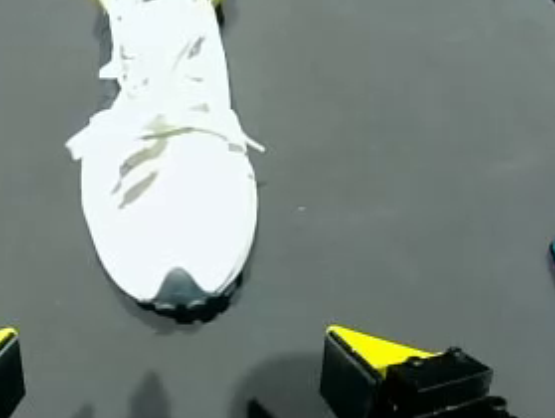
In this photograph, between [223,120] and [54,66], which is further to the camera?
[54,66]

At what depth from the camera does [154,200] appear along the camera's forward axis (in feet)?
0.627

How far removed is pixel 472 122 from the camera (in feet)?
1.134

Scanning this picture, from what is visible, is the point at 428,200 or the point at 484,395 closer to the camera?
the point at 484,395

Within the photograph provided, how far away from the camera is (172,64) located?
0.208m

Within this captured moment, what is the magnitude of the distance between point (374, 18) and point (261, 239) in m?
0.285

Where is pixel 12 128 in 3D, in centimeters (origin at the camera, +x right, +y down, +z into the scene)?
(-21.3, -6.6, 29.0)

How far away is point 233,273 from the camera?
0.202 m

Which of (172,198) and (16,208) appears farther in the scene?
(16,208)

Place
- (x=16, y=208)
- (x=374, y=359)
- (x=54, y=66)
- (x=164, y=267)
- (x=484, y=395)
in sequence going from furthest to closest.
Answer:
(x=54, y=66), (x=16, y=208), (x=164, y=267), (x=374, y=359), (x=484, y=395)

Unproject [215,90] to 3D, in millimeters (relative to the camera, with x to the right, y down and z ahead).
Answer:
(-32, -64, 219)

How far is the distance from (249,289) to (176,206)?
3.26 inches

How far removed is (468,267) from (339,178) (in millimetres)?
114

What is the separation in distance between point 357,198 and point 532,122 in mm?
226

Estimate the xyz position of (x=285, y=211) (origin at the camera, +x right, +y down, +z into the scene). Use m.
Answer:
(0.005, 0.002, 0.279)

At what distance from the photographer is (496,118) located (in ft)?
1.160

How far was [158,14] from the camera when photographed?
22.6 centimetres

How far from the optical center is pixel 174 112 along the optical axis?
198 mm

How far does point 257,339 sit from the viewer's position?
0.770 feet

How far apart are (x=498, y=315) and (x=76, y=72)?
0.389m

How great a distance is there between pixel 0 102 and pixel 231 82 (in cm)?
20.6

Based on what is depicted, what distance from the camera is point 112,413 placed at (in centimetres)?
20.1

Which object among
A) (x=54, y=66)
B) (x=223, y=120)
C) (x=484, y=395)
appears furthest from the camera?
(x=54, y=66)
